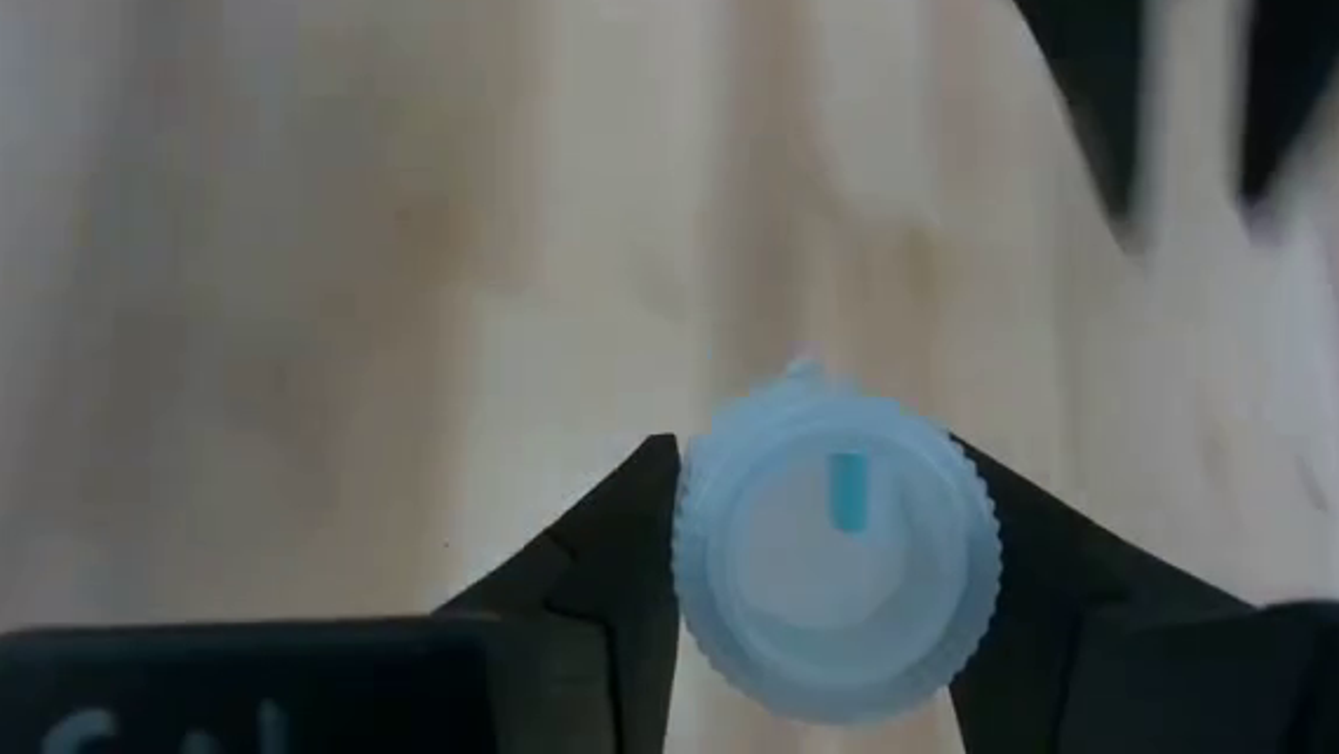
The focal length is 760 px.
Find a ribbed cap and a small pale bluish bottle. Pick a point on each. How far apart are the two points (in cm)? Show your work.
Ribbed cap: at (724, 611), depth ~ 7.5 cm
Small pale bluish bottle: at (835, 543), depth ~ 7.6 cm
Offset in the image plane ~ 1.3 cm
Depth offset = 7.6 - 7.5 = 0.1 cm
Straight-line distance = sqrt(offset in the image plane**2 + depth offset**2) = sqrt(1.3**2 + 0.1**2) = 1.3 cm
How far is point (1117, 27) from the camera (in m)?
0.158
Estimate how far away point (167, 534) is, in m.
0.273
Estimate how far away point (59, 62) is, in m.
0.322
